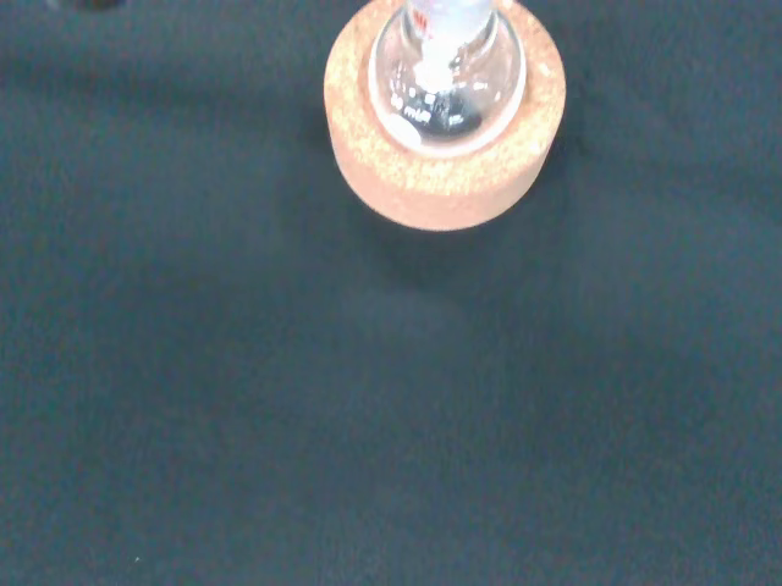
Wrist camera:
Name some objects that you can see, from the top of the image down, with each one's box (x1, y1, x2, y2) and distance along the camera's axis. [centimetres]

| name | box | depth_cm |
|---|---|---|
| clear glass flask | [368, 0, 527, 157] | 22.2 |
| cork ring stand | [324, 0, 566, 231] | 23.3 |

